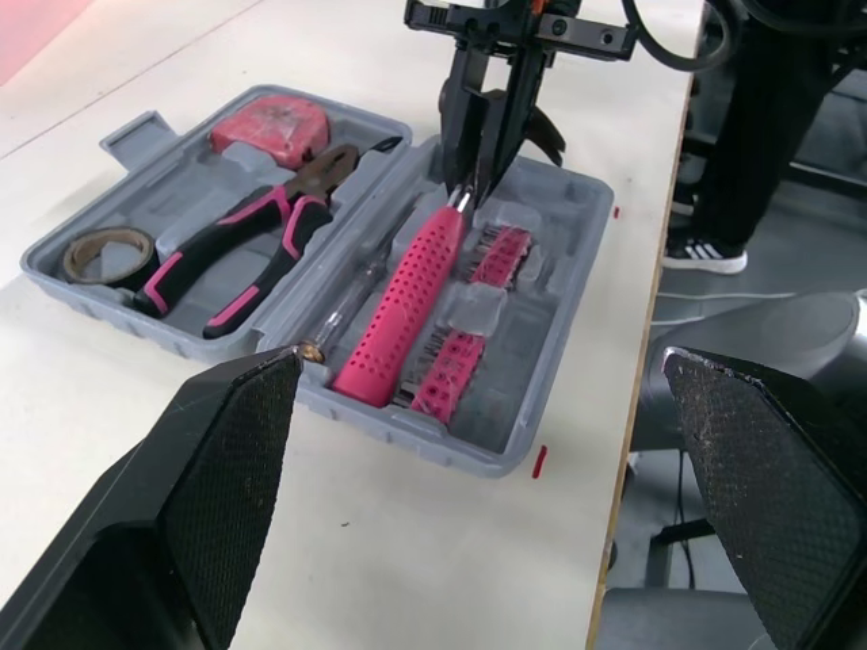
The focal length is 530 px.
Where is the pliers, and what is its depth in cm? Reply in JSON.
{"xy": [301, 230], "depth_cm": 27.5}
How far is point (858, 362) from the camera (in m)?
0.292
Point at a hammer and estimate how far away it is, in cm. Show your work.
Position in the image: (405, 291)
Edge pixels: (389, 283), (433, 307)
Size in the image = sqrt((433 - 389)^2 + (307 - 283)^2) = 50 px
Real size: about 2.3 cm
Depth = focal length * real size / size in the image = 530 * 2.3 / 50 = 24.4 cm
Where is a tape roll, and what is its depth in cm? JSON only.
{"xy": [84, 267], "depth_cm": 25.5}
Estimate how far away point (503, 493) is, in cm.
21.0
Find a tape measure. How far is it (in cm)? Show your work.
Position in the image: (272, 125)
Edge pixels: (226, 117), (329, 141)
Size in the image = sqrt((329 - 226)^2 + (141 - 117)^2) = 106 px
Real size: about 6.4 cm
Depth = focal length * real size / size in the image = 530 * 6.4 / 106 = 32.0 cm
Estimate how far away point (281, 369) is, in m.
0.091
